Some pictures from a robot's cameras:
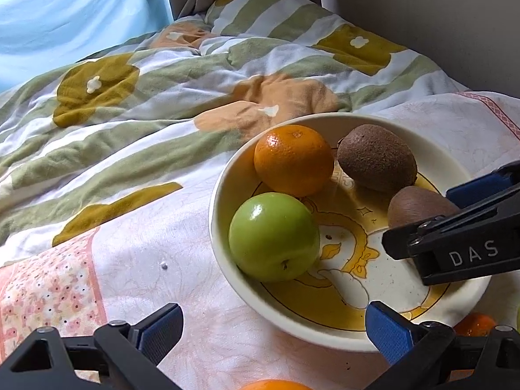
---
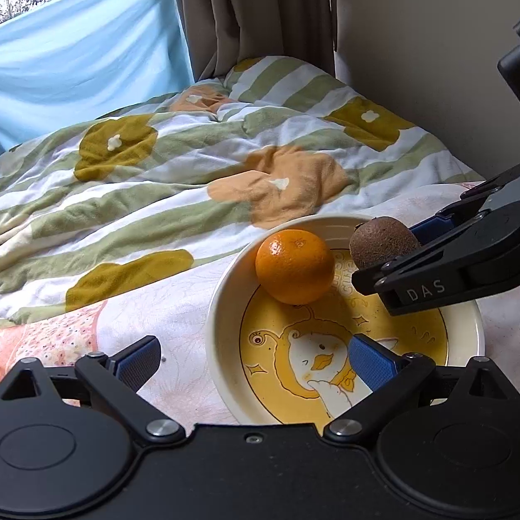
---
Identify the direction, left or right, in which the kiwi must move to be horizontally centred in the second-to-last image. left
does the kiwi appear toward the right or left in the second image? right
